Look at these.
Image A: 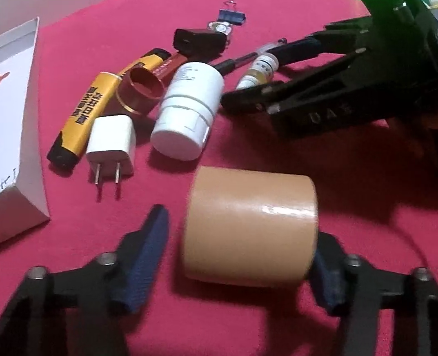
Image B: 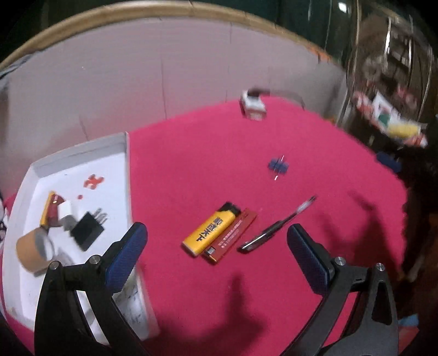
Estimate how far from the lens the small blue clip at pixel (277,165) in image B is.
I'd say 270 millimetres.
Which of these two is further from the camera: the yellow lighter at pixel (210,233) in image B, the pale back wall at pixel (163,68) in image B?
the pale back wall
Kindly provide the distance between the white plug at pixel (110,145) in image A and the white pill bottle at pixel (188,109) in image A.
About 49 millimetres.
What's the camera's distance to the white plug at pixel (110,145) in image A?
I'd estimate 130 millimetres.
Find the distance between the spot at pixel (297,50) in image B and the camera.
Approximately 501 millimetres.
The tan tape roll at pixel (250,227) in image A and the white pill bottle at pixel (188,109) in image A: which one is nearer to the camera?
Going with the tan tape roll.
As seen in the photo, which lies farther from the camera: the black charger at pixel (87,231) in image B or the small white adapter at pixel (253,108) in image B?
Farther: the small white adapter
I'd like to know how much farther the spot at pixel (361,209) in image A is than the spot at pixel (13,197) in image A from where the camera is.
41 millimetres more distance.
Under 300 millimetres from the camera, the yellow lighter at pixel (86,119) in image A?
Yes
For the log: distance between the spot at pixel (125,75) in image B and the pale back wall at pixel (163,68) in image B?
approx 86 millimetres
